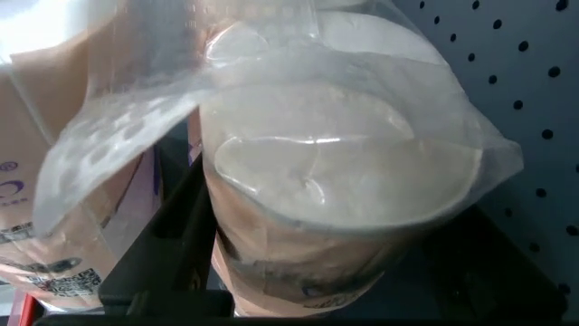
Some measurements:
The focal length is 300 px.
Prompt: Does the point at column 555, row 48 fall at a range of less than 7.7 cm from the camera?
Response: No

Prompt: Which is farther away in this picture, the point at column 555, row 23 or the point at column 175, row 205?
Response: The point at column 555, row 23 is the more distant one.

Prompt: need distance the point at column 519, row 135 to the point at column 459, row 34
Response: Estimated: 8.8 cm.

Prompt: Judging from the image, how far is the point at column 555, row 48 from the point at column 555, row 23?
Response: I'd say 1.3 cm.

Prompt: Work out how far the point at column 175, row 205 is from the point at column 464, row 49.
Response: Estimated: 22.8 cm.

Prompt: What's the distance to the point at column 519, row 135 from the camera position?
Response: Around 18.2 cm.

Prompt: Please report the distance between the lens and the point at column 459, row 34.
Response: Depth: 22.1 cm.

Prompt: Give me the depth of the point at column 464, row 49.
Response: It's 21.7 cm away.

